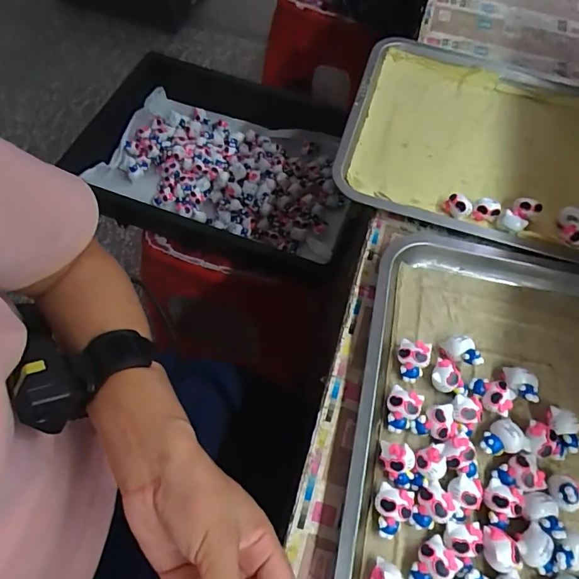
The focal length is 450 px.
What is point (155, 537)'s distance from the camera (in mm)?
275

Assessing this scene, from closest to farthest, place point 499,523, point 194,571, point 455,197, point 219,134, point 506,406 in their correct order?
1. point 194,571
2. point 499,523
3. point 506,406
4. point 455,197
5. point 219,134

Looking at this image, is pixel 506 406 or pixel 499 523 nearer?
pixel 499 523

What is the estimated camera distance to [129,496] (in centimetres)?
27.3

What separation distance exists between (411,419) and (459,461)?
0.145 feet

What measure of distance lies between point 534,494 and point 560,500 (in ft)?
0.055

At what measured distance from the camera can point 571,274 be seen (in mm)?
414

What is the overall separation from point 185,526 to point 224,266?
1.556 feet

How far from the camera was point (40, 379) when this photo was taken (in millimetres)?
293

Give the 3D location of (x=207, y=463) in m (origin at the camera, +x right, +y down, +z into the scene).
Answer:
(-0.051, 0.109, 0.283)

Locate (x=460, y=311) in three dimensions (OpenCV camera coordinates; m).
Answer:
(0.153, 0.020, 0.405)

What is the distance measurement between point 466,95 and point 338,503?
47.8cm

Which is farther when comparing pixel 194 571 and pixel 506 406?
pixel 506 406

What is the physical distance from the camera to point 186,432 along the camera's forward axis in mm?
290

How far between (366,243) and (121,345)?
242mm

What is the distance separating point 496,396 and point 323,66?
1266 millimetres

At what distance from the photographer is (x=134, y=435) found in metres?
0.289

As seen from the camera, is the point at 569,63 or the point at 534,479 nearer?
the point at 534,479

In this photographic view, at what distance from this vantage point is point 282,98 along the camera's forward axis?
769 mm

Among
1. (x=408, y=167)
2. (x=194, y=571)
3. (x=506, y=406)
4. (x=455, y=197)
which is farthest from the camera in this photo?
(x=408, y=167)

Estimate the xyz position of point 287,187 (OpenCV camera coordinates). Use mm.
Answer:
(-4, -163, 721)

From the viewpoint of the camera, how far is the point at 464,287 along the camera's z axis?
1.378 ft

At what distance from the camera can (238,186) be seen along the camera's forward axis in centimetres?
71.3
